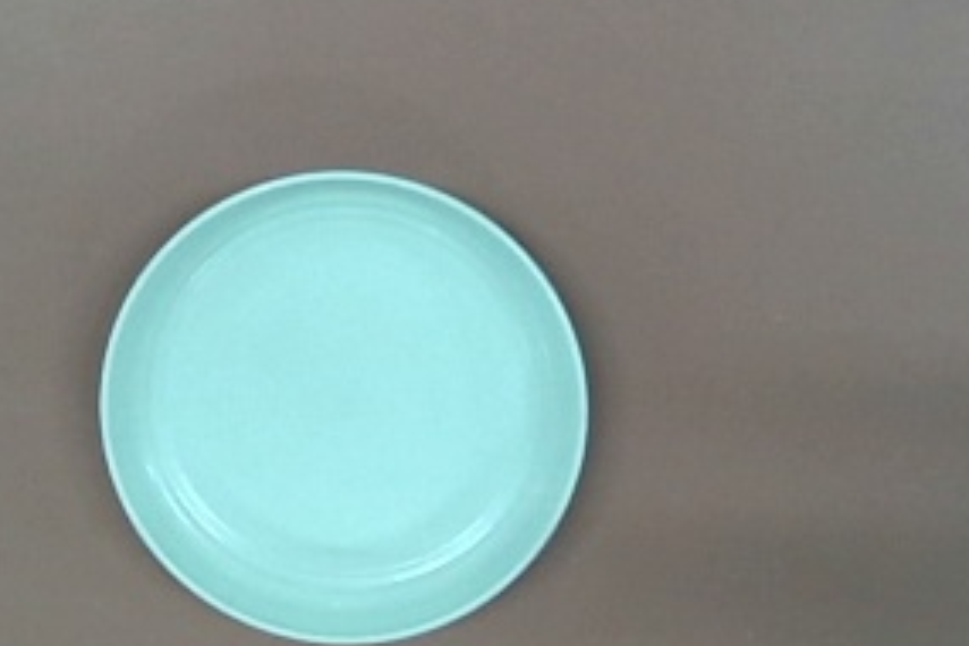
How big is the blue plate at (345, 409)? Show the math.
Real size ≈ 19.7 cm
Edge pixels: (103, 408), (586, 408)
Apparent size = 586 - 103 = 483 px
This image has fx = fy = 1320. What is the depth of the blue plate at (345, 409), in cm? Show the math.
Distance = focal length × real size / apparent size = 1320 × 19.7 / 483 = 53.8 cm
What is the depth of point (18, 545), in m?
0.578
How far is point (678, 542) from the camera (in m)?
0.564
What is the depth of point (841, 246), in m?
0.541
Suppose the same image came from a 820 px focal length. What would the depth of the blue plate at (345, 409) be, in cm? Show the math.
Distance = focal length × real size / apparent size = 820 × 19.7 / 483 = 33.4 cm
